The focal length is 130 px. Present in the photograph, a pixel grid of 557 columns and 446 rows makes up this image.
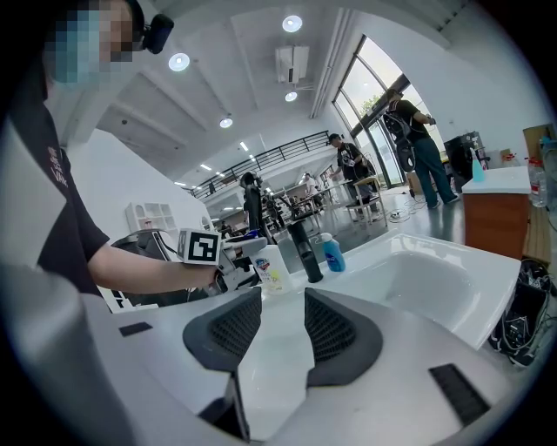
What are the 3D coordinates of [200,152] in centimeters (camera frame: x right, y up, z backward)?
(-387.2, 347.8, -527.0)

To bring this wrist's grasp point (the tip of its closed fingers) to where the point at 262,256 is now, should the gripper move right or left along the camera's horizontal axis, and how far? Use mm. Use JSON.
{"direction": "left", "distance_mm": 43}

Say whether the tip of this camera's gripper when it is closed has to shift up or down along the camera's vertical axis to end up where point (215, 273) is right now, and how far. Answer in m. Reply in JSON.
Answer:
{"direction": "down", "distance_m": 0.051}

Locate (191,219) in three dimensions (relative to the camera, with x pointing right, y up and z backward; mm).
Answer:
(-2533, 122, -3269)

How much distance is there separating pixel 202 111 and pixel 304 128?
4.687 meters

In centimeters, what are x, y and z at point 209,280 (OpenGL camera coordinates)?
(-15.0, -11.7, -24.3)

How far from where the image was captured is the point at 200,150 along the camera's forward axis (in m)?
5.233

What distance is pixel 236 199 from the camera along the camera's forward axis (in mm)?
6097

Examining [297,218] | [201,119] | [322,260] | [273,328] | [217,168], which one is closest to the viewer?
[273,328]

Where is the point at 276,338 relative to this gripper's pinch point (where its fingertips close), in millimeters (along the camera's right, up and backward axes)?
(-3, -172, -104)

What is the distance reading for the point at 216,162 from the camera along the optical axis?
5.774 meters

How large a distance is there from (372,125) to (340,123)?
5.073ft

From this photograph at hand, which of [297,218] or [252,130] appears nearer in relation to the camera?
[297,218]

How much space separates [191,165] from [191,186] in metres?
1.086

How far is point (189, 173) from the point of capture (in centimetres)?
559.9

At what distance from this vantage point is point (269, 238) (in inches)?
49.96

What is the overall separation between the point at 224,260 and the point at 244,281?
1384 mm

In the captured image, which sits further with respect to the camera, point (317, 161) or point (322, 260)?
point (317, 161)

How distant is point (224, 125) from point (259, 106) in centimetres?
201.0

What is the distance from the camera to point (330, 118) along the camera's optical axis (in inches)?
190.54

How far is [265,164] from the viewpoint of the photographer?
5.961 meters

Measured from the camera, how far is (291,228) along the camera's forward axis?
0.346m

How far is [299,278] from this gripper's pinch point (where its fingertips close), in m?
0.323

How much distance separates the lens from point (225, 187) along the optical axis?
582.7 cm

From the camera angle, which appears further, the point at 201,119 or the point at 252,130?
the point at 252,130

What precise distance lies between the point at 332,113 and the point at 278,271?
680.2cm

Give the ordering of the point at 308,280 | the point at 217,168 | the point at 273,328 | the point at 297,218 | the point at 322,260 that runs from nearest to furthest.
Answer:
the point at 273,328
the point at 308,280
the point at 322,260
the point at 297,218
the point at 217,168
